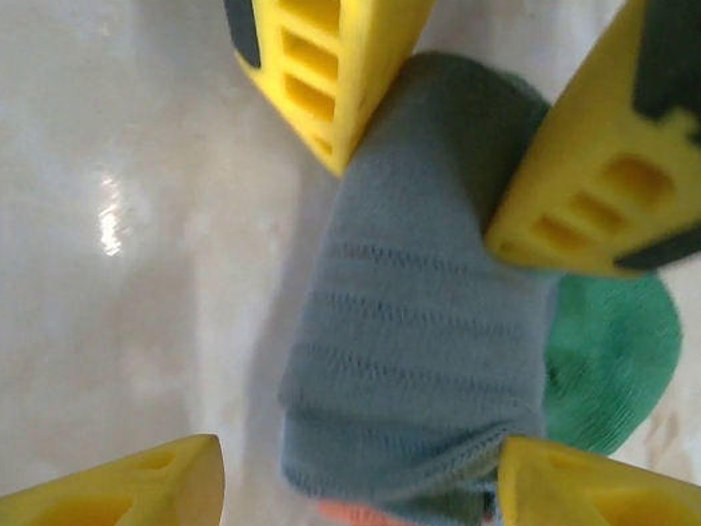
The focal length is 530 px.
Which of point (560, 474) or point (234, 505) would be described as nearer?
point (560, 474)

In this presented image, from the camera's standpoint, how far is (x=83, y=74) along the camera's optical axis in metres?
0.109

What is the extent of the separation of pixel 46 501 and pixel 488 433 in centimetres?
7.0

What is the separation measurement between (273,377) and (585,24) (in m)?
0.160

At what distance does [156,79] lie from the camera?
115mm

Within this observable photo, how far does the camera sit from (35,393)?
0.101 meters

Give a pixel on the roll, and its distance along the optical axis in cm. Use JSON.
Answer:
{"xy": [413, 338], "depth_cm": 9.7}

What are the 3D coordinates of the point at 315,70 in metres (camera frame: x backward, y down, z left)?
(-0.088, -0.032, 0.006)

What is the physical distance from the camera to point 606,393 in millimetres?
147

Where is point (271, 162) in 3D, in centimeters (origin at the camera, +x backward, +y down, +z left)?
(-12.6, -2.4, 1.9)

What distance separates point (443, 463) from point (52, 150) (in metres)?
0.097

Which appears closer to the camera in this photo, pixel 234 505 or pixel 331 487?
pixel 331 487

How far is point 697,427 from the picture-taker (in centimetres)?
19.5

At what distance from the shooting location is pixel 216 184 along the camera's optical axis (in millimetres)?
120

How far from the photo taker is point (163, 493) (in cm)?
7.0

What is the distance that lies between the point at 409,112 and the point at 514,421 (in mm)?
63

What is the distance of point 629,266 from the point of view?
8.7 cm

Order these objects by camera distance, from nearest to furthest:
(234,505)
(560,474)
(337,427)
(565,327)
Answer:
(560,474) < (337,427) < (234,505) < (565,327)
